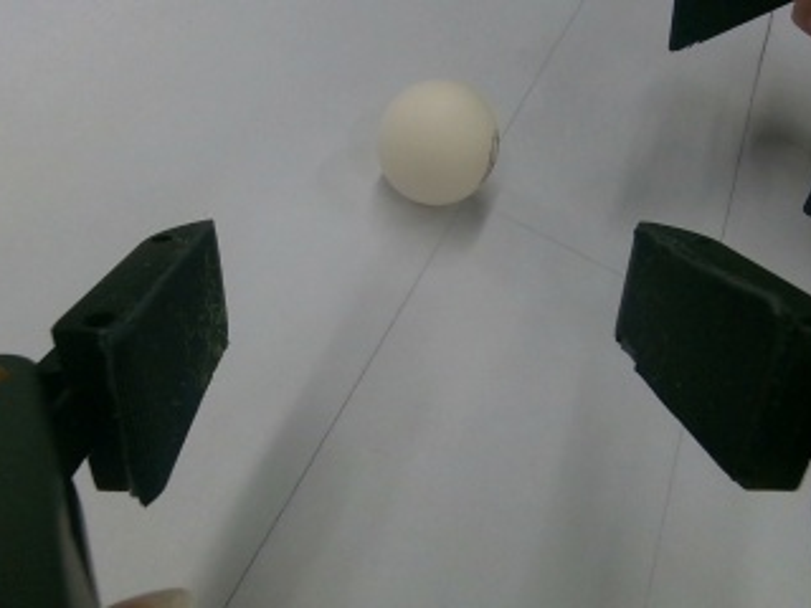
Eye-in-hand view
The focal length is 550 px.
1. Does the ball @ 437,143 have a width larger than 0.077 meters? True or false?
false
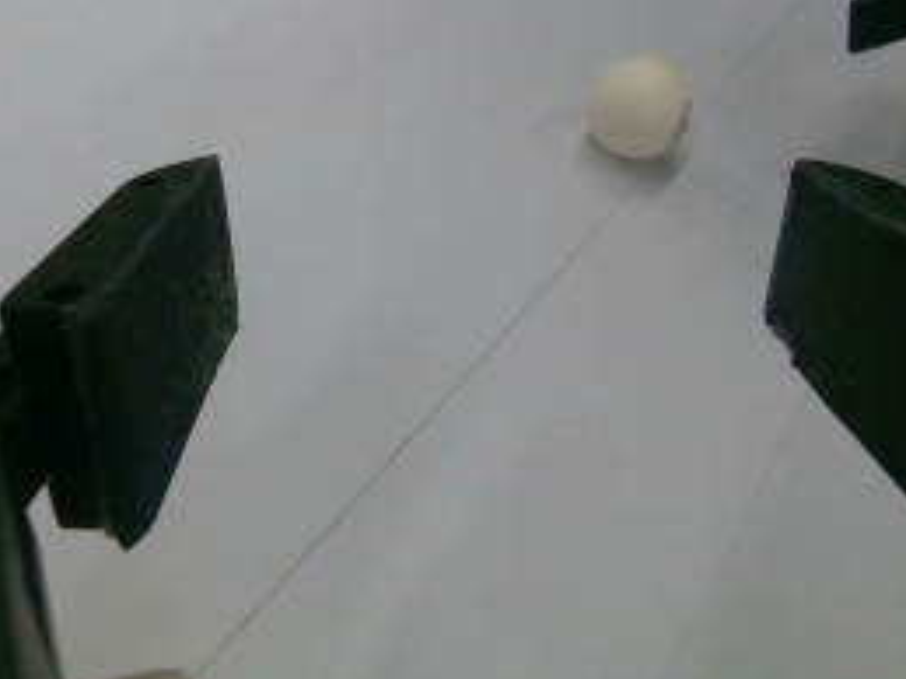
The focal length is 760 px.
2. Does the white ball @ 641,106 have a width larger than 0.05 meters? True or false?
false
